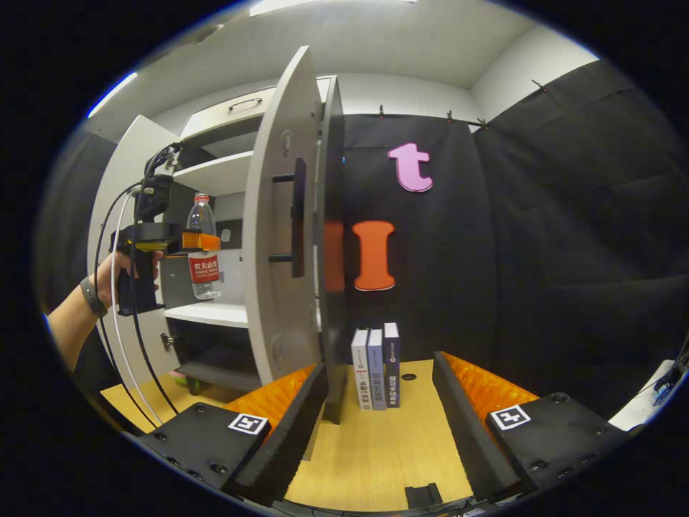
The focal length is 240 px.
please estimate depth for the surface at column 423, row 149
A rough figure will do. About 91 cm.
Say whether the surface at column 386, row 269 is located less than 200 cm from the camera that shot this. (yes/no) Yes.
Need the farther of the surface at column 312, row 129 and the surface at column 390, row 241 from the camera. The surface at column 390, row 241.
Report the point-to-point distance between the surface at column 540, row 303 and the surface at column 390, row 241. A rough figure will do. About 68 cm.
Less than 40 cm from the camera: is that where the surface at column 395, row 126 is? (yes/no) No.
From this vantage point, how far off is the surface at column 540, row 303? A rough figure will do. About 62 cm.
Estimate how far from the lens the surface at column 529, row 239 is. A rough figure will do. About 69 cm.
